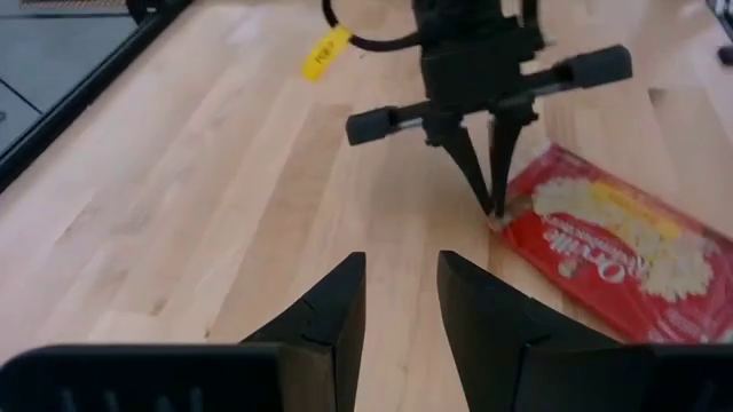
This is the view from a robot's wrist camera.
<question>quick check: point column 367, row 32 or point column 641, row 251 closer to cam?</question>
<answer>Point column 641, row 251.</answer>
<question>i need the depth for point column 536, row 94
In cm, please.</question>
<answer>24.2 centimeters.</answer>
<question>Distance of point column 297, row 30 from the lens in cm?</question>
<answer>50.8 centimeters.</answer>
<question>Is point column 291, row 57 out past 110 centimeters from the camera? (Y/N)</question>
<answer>N.</answer>
